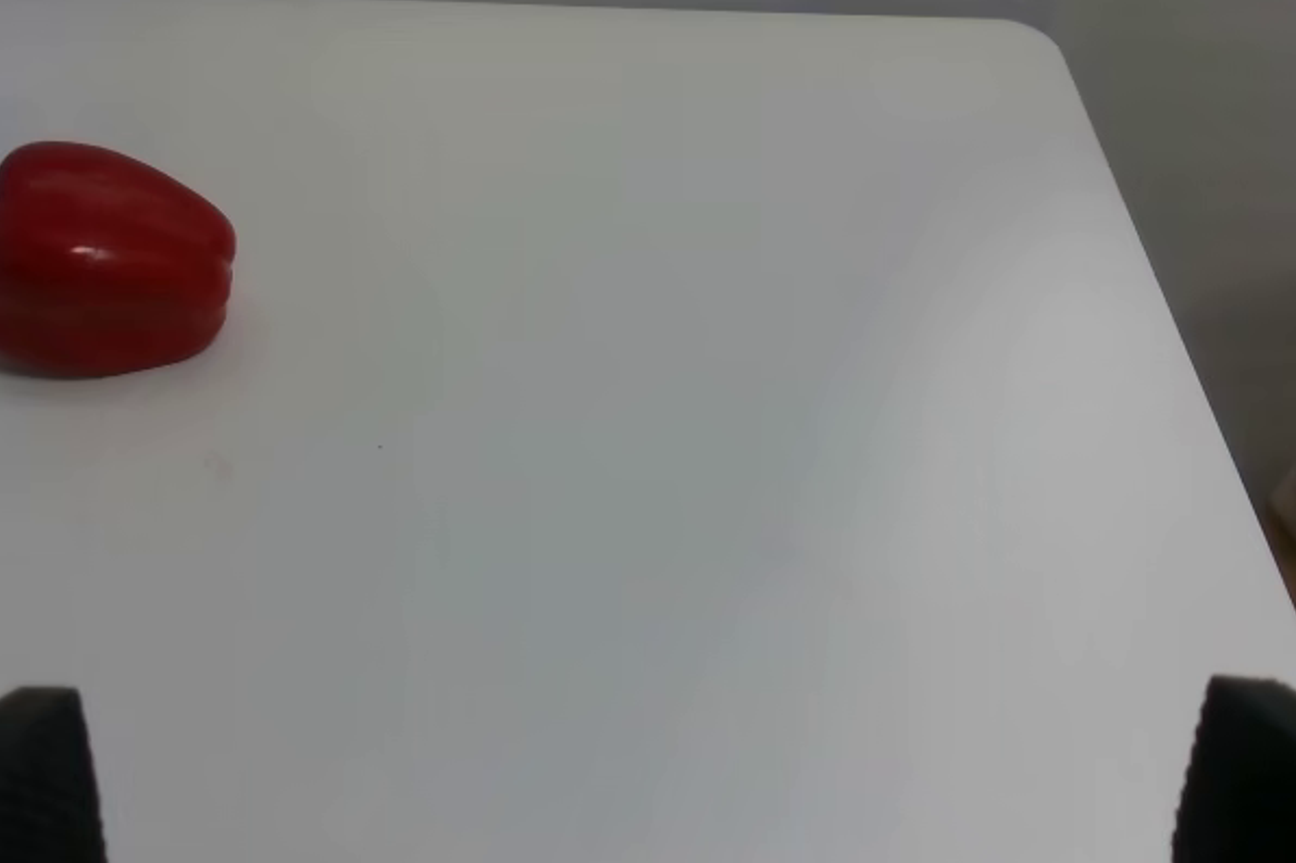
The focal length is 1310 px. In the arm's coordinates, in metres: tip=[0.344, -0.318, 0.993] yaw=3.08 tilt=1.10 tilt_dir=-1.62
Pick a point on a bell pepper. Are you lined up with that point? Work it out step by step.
Bell pepper: at (103, 259)
Spot straight below the gripper: below the image
Error right in the image ≈ -0.186 m
Error up in the image ≈ 0.293 m
Image right, in the arm's axes = (cos(yaw), sin(yaw)) = (cos(3.08), sin(3.08)) = (-0.998, 0.062)
Image up, in the arm's axes = (-sin(yaw), cos(yaw)) = (-0.062, -0.998)
Move = error right × image right + error up × image up = -0.186 × (-0.998, 0.062) + 0.293 × (-0.062, -0.998) = (0.167, -0.304) m
Goal = tip + move = (0.344, -0.318) + (0.167, -0.304) = (0.511, -0.622) m
Length of the move = √(0.167² + (-0.304)²) = 0.347 m
Lined up (within 0.02 m)? 0.347 ≥ 0.02, so no
